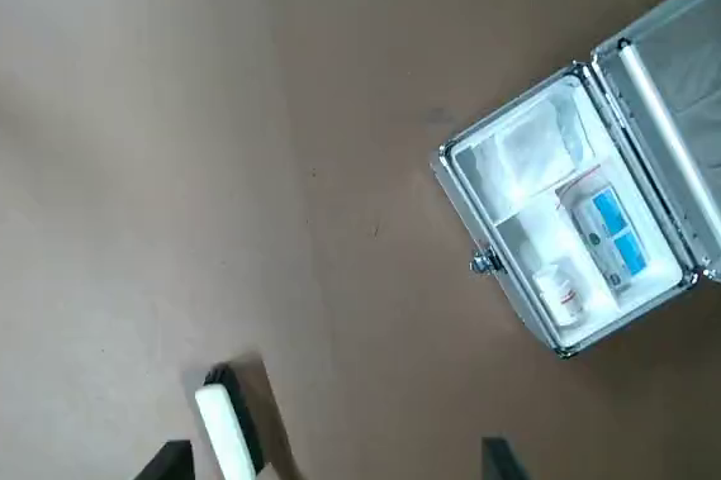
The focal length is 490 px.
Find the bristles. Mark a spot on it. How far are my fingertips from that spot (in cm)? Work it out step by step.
Where the fingertips would meet: at (342, 443), depth: about 15.6 cm
Bristles: at (247, 427), depth: about 62.0 cm
Ahead = object depth - fingertip depth = 62.0 - 15.6 = 46.4 cm
Right of the fingertips: about -14.5 cm
Down from the fingertips: about 14.2 cm
Distance = sqrt(ahead^2 + right^2 + down^2) = sqrt(46.4^2 + (-14.5)^2 + 14.2^2) = 50.6 cm
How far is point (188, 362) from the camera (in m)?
0.627
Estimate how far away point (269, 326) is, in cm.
61.9
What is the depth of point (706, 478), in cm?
63.9
